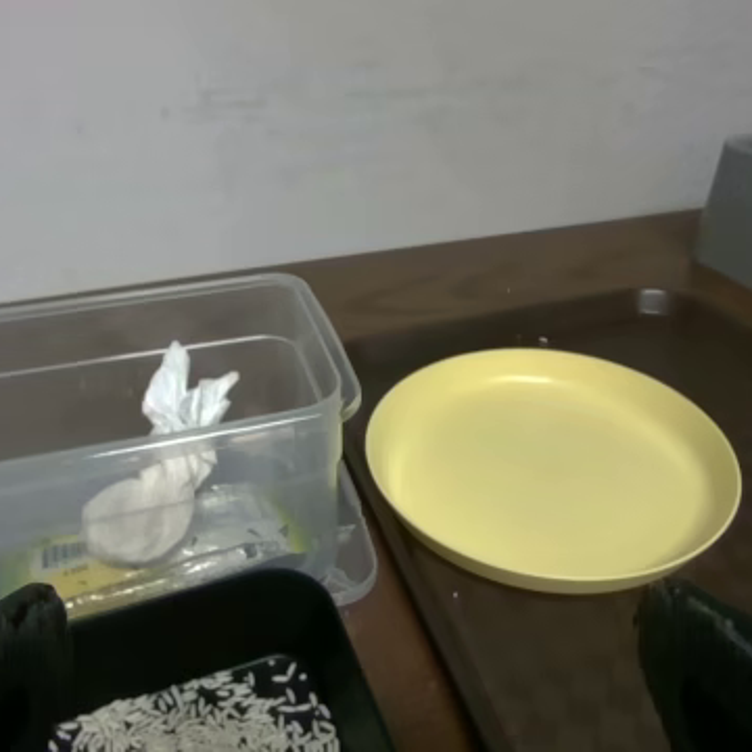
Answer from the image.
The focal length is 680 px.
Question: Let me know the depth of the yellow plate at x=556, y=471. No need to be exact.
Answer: 14 inches

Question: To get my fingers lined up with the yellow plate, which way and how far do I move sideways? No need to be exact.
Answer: 4 inches right

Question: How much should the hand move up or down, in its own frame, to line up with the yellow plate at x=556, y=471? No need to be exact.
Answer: 5 inches down

